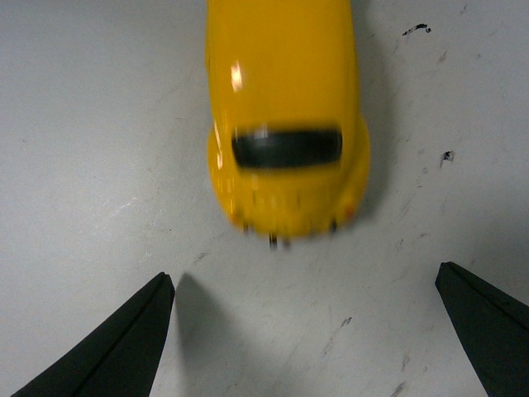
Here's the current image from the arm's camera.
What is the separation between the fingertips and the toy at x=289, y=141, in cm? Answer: Around 4.3 centimetres to the toy at x=289, y=141.
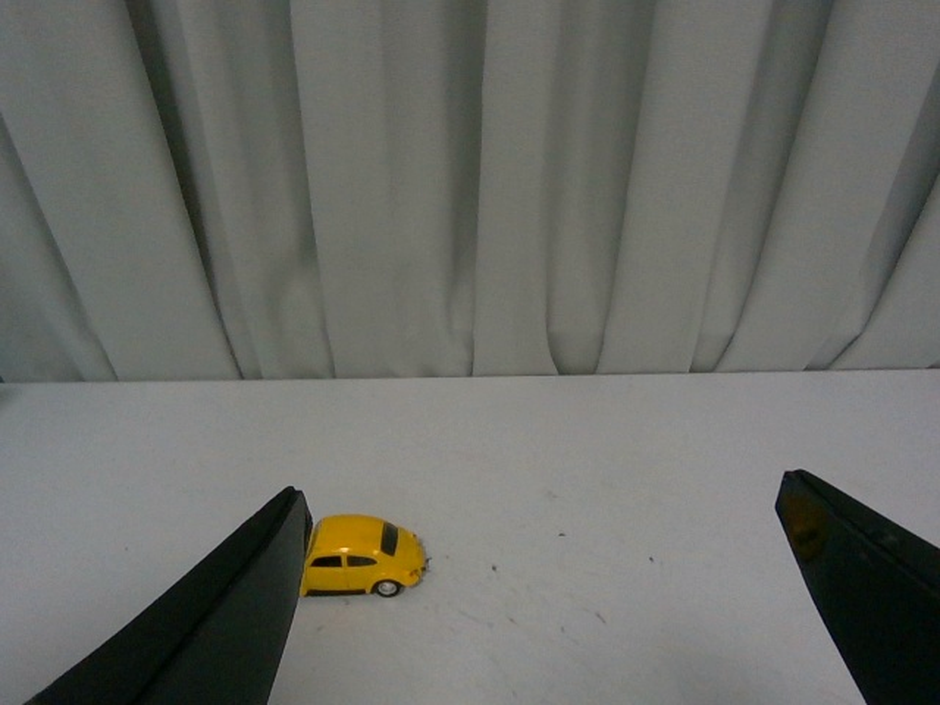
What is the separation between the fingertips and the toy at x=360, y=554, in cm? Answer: Around 26.8 centimetres to the toy at x=360, y=554.
